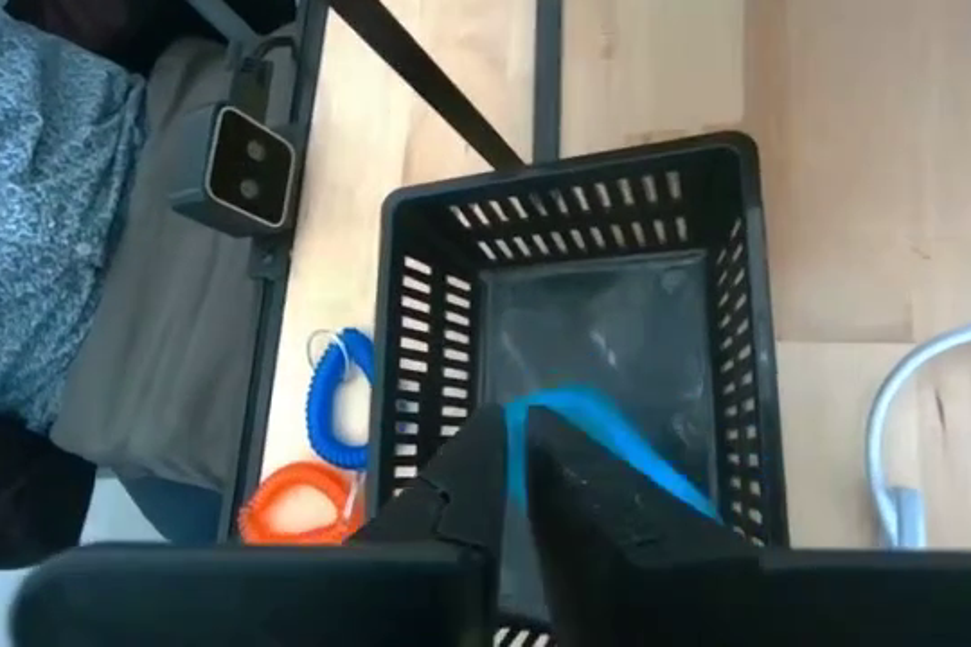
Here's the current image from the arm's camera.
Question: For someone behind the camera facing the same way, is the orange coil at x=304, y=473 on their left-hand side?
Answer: Yes.

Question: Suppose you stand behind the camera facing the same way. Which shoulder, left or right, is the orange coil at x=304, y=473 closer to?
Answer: Left.

